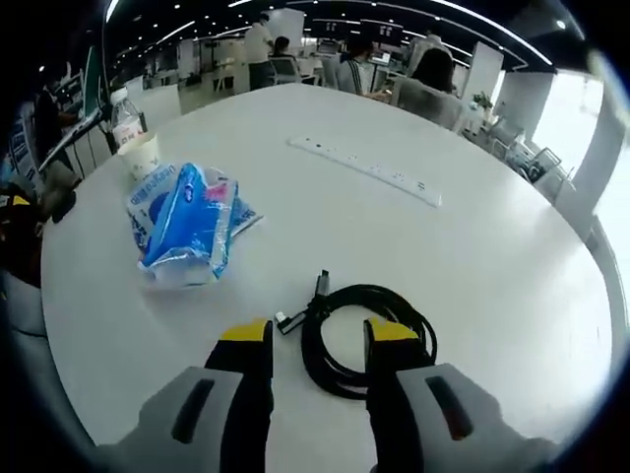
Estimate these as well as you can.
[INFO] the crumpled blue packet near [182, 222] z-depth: 15.5 cm.
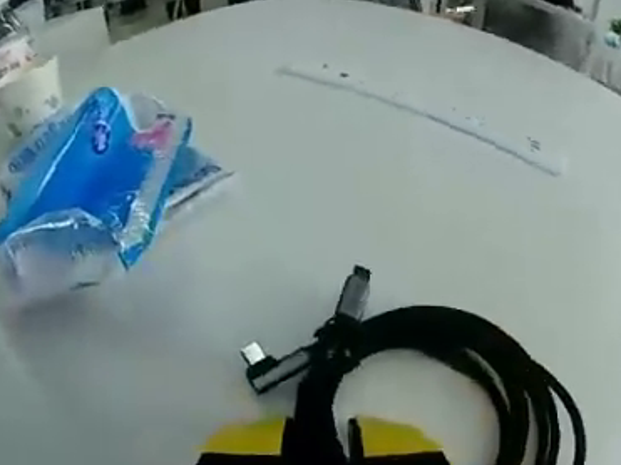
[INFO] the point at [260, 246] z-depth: 17.7 cm.
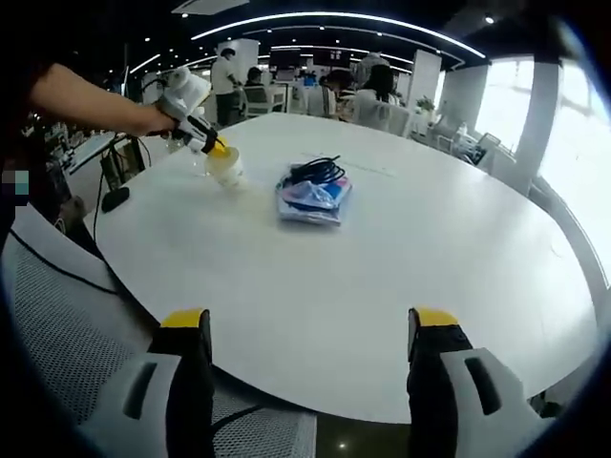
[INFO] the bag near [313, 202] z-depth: 35.6 cm.
